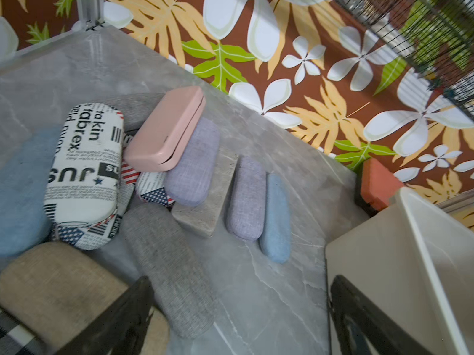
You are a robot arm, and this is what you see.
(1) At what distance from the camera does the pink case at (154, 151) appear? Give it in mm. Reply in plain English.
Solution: I'd estimate 249 mm.
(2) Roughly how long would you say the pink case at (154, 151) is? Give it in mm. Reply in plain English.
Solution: It's about 158 mm long.
